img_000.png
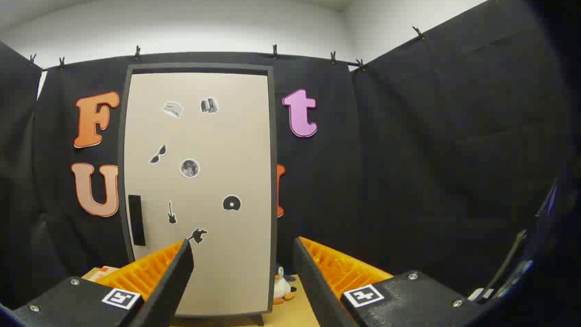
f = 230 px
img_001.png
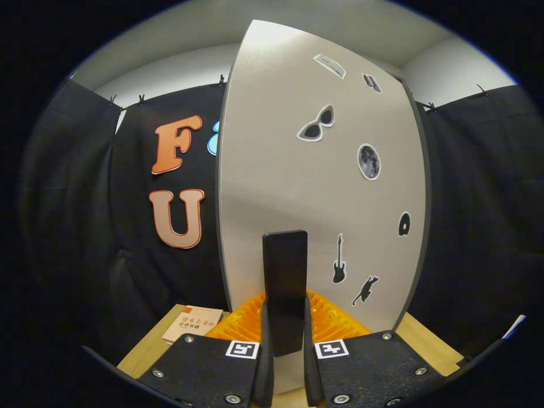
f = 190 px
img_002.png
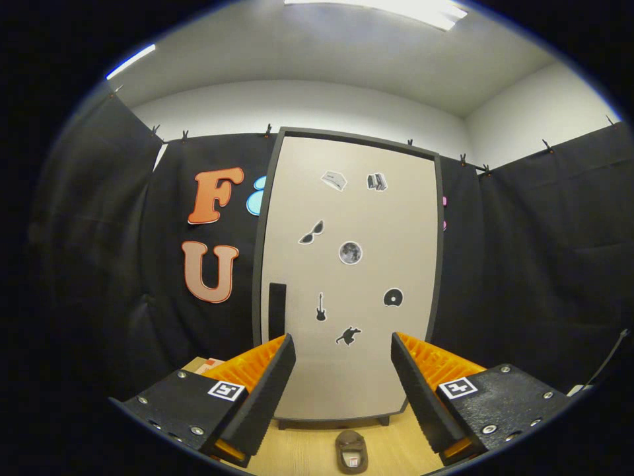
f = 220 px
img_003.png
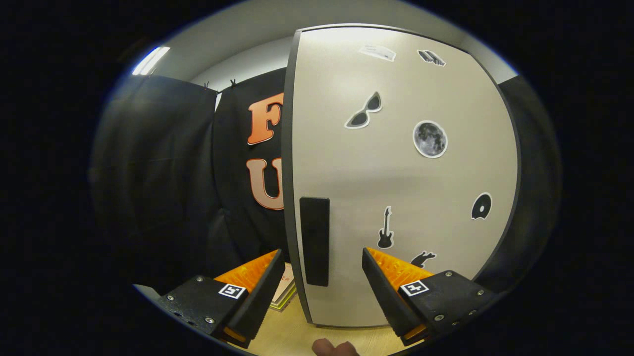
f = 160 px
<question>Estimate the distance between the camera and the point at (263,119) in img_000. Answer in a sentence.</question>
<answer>Its depth is about 514 millimeters.</answer>
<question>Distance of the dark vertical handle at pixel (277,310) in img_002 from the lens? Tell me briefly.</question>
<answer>Around 337 millimeters.</answer>
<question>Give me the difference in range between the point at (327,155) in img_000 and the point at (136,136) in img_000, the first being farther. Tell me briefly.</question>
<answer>893 millimeters.</answer>
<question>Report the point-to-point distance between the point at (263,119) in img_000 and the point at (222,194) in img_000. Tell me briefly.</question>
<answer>Somewhere around 216 millimeters.</answer>
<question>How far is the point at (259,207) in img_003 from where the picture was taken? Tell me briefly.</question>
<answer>About 807 millimeters.</answer>
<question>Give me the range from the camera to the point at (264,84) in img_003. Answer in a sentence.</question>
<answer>It's 730 millimeters away.</answer>
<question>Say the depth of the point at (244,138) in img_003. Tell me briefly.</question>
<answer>Estimated at 790 millimeters.</answer>
